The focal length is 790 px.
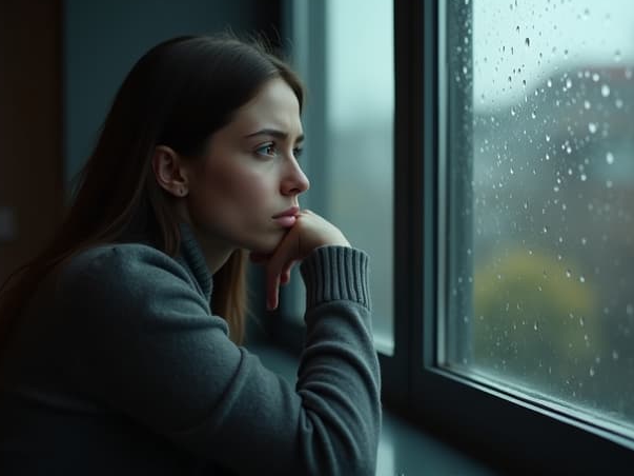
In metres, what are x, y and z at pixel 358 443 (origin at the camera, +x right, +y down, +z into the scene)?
(0.04, 0.22, 0.85)

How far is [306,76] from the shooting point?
2104mm

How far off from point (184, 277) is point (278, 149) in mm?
231

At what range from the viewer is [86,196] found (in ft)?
3.57

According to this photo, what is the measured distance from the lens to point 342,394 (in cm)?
87

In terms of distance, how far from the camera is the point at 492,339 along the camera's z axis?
114 centimetres

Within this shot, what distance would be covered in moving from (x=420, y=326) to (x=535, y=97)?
45 centimetres

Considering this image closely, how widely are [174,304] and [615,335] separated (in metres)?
0.48

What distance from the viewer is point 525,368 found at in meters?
1.04

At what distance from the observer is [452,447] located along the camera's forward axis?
3.70 ft

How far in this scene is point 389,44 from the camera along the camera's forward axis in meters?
1.55

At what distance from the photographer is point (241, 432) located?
32.6 inches

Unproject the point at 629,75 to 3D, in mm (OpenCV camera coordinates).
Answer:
(317, -165, 804)

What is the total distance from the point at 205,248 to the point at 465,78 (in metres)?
0.48

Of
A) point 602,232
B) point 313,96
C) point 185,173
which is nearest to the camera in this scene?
point 602,232

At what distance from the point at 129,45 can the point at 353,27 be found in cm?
69

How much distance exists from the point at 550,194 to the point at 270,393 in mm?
418

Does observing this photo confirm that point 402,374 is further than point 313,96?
No

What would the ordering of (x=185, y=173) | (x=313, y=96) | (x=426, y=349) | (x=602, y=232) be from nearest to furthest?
(x=602, y=232)
(x=185, y=173)
(x=426, y=349)
(x=313, y=96)

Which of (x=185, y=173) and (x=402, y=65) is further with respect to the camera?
(x=402, y=65)

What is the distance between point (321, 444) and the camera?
842mm

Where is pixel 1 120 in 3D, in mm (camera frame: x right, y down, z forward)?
(-917, -341, 2312)

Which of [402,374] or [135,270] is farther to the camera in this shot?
[402,374]
